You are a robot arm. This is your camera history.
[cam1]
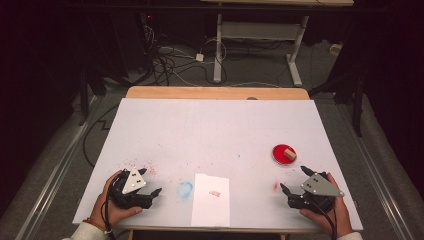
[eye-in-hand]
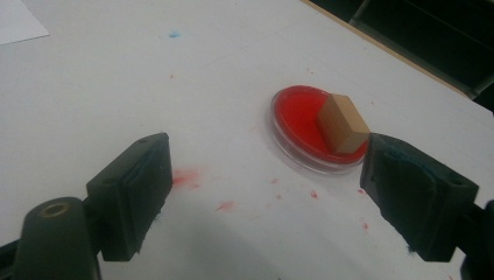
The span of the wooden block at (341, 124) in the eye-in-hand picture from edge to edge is 0.9 inches.
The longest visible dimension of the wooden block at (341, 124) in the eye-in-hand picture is 1.5 inches.
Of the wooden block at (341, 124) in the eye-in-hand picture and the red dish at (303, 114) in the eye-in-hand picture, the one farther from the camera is the red dish.
